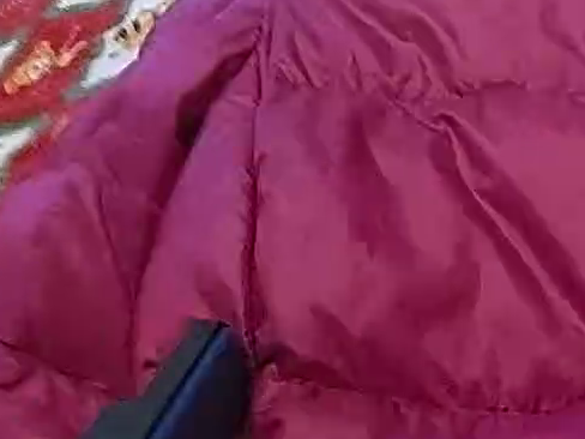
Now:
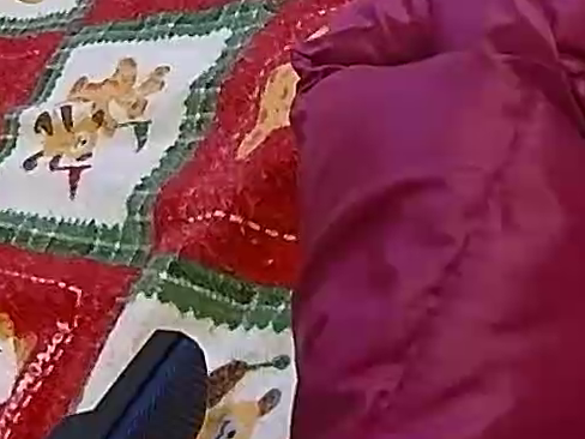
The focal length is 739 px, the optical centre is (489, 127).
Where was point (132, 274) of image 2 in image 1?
hidden
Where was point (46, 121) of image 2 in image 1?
[123, 31]
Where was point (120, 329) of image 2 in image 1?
hidden
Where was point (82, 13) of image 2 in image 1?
out of view
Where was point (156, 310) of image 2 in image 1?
hidden
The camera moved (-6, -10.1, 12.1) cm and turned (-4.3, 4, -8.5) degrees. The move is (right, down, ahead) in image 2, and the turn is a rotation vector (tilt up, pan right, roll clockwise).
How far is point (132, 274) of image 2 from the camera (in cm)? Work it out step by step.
In image 1: hidden, so can't triangulate
Depth by eye ≈ 15.3 cm
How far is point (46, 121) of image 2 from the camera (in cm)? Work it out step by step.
In image 1: (123, 31)
Lens distortion: too large to triangulate
Depth by eye ≈ 20.2 cm
